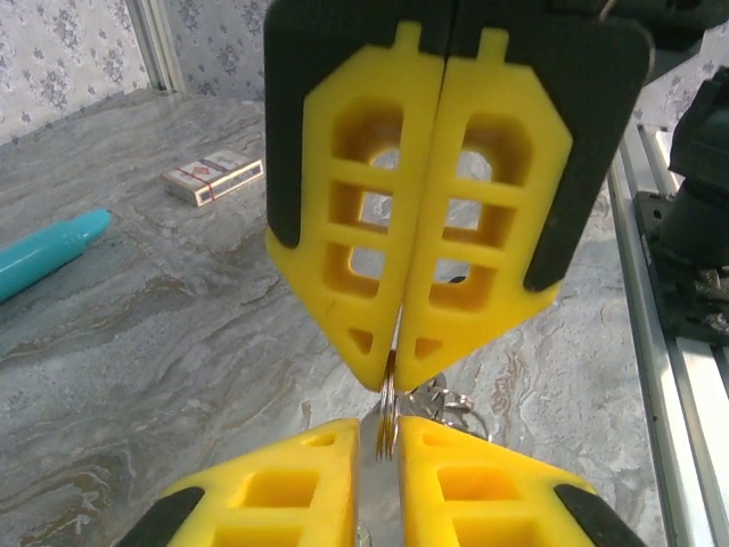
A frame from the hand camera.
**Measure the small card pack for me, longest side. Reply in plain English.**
Somewhere around 9.6 cm.

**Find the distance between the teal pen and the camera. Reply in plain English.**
Maybe 35.8 cm.

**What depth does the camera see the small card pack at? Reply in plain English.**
I'd estimate 45.5 cm.

